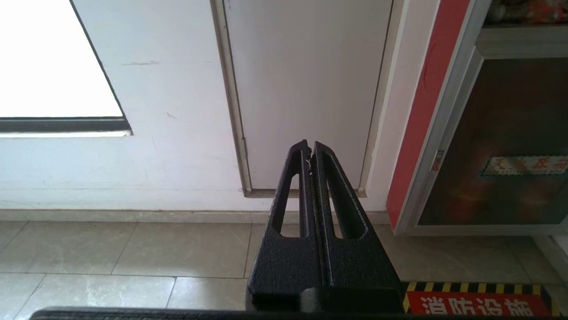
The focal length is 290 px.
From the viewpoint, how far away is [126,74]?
0.974 metres

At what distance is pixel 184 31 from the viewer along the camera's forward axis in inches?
34.52

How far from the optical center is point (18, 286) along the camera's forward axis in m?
1.236

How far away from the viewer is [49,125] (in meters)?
1.182

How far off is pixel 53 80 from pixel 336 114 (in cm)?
108.2

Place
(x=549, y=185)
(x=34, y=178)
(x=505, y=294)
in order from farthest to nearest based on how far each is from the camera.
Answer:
1. (x=34, y=178)
2. (x=505, y=294)
3. (x=549, y=185)

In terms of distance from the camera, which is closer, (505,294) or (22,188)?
(505,294)

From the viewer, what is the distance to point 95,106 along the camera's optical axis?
1143mm

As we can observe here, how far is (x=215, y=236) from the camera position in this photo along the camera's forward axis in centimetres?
138.4

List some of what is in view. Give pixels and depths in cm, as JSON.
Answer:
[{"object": "hazard-striped red floor sign", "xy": [479, 302], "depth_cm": 109.5}]

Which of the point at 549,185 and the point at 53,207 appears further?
the point at 53,207

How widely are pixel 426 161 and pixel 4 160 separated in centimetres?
173.4

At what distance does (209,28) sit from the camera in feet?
2.849

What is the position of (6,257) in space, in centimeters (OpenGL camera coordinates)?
(-131.8, -45.0, -134.5)

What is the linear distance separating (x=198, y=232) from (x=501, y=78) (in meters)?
1.315

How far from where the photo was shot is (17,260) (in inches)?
52.37

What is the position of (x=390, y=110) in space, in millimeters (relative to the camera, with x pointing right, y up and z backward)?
(371, 183, -1018)

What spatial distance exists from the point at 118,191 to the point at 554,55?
5.392 feet
